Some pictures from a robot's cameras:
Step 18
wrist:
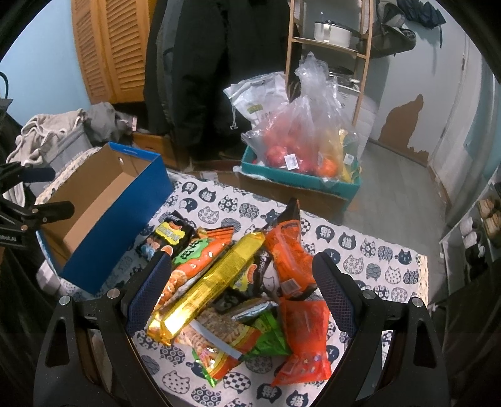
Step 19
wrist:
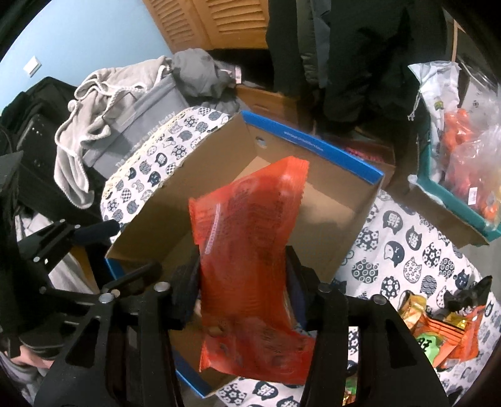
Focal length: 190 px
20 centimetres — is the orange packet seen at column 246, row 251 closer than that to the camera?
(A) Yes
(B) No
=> (A)
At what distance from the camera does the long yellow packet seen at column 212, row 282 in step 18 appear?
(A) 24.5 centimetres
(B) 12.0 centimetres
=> (A)
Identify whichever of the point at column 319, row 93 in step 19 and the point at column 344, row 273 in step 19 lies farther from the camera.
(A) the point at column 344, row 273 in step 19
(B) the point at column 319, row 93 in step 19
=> (B)
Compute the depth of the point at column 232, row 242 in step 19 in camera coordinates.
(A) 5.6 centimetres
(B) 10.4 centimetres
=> (B)
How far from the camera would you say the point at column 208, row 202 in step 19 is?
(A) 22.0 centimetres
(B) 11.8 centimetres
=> (B)
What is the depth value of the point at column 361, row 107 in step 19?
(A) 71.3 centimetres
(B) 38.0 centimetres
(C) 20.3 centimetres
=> (B)
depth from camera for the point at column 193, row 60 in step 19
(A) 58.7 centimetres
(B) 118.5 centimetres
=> (A)
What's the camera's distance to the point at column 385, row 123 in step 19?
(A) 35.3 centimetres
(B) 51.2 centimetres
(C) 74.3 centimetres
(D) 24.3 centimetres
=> (B)
